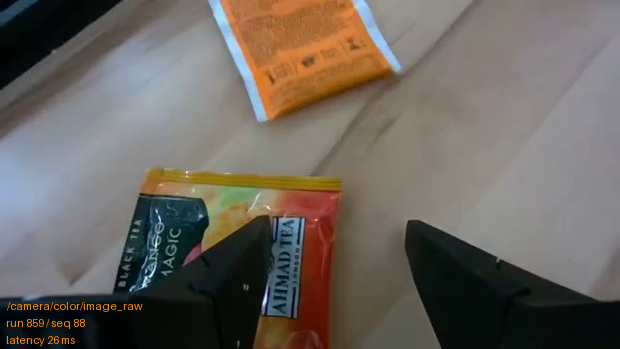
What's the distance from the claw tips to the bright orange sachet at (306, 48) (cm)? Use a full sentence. The straight-line distance between the gripper tips and the bright orange sachet at (306, 48) is 7.3 centimetres.
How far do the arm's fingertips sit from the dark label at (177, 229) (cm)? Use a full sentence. The separation between the fingertips and the dark label at (177, 229) measures 5.7 centimetres.
